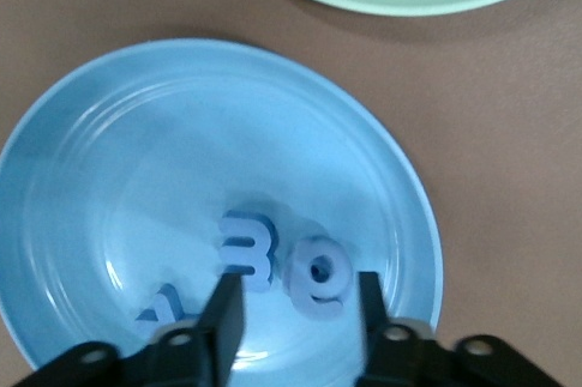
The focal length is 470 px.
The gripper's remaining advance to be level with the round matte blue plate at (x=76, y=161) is 4.8 centimetres.
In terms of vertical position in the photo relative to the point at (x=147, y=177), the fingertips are further down.
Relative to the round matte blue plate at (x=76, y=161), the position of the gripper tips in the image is lower.
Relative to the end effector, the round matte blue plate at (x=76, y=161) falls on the left.
